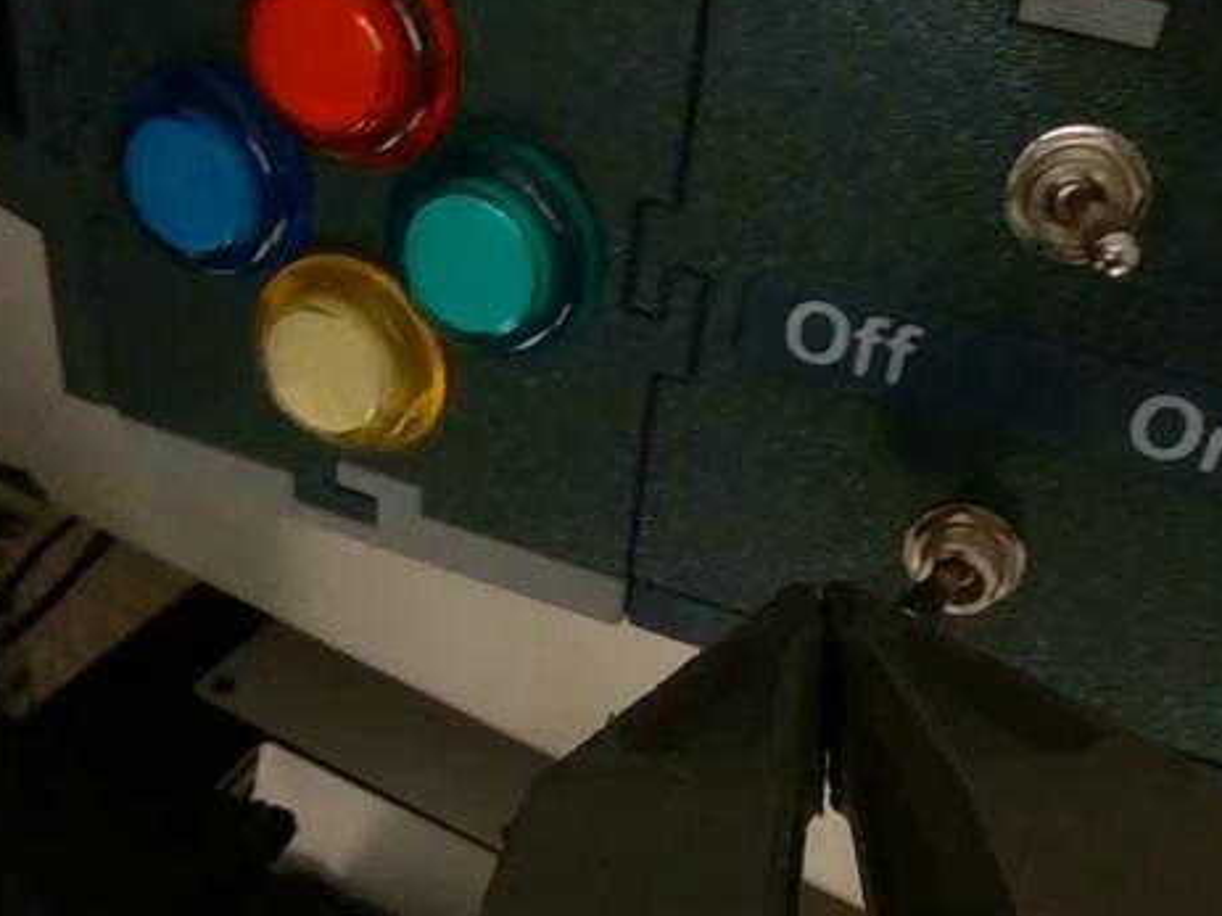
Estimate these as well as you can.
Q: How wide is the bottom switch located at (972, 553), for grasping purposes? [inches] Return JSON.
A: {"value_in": 0.7}
